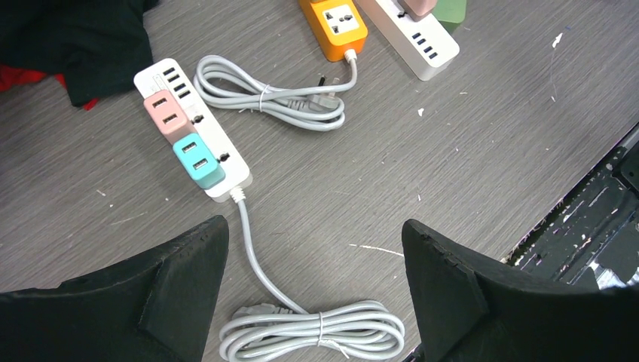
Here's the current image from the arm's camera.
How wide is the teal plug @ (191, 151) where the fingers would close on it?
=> Approximately 0.025m
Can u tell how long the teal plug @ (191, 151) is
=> Approximately 0.050m
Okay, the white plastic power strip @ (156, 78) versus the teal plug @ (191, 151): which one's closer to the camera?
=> The teal plug
